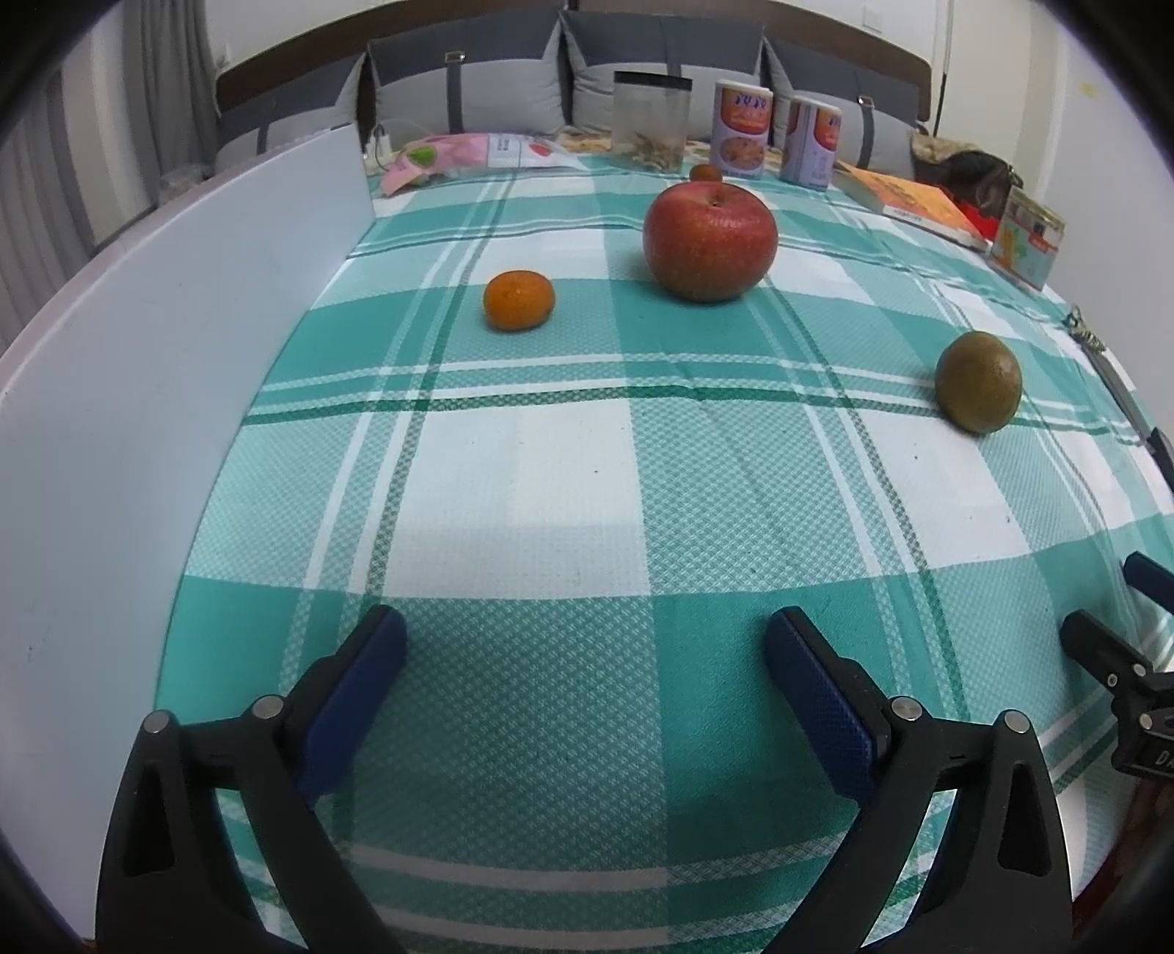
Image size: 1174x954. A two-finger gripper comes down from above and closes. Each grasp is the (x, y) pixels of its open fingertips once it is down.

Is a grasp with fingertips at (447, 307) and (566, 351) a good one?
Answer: No

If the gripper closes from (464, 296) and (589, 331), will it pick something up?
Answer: Yes

